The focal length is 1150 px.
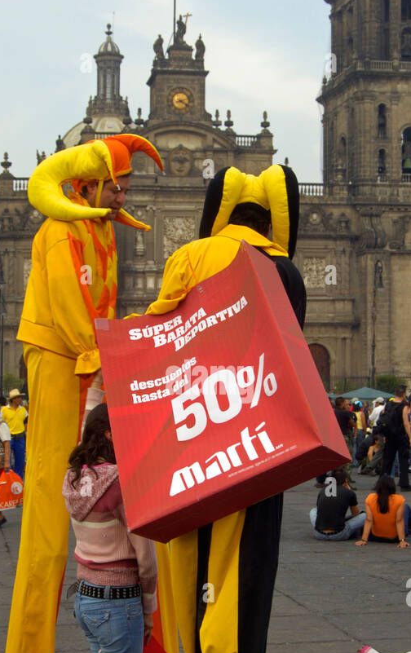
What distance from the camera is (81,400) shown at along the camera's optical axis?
4.33 m

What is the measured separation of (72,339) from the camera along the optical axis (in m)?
4.25

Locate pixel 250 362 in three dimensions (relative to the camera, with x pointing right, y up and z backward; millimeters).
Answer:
(129, -102, -3270)

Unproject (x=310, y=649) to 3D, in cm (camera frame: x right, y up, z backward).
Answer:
(58, -179, -624)

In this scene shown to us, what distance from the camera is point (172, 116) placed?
58.8 meters

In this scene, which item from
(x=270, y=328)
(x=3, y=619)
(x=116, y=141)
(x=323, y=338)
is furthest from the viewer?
(x=323, y=338)

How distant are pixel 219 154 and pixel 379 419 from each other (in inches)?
1723

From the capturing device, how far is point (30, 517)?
14.0 ft

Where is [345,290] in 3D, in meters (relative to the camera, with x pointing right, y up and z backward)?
(7.20, 1.84, -59.32)

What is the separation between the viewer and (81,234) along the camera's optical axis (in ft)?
14.5

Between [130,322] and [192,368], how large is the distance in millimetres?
349

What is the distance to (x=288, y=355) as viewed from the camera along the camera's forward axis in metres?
3.17

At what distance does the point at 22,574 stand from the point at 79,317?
0.98 meters

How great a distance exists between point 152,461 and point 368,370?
54.8 meters

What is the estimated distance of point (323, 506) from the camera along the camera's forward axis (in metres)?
11.1

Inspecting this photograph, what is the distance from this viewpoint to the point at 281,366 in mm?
3171

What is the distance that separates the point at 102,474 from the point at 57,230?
1140mm

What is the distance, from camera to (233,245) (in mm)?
3555

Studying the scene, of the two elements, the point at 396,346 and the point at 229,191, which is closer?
the point at 229,191

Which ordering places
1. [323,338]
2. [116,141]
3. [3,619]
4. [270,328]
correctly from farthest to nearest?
[323,338], [3,619], [116,141], [270,328]

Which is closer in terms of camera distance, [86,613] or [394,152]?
[86,613]

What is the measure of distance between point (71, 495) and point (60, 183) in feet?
4.57

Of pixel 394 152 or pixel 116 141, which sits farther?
pixel 394 152
